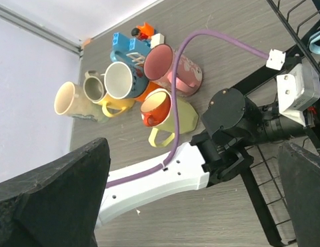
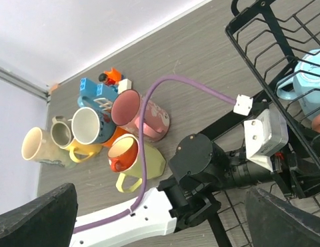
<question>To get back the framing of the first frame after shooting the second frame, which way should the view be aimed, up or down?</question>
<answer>down</answer>
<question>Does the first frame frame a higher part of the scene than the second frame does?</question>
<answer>no</answer>
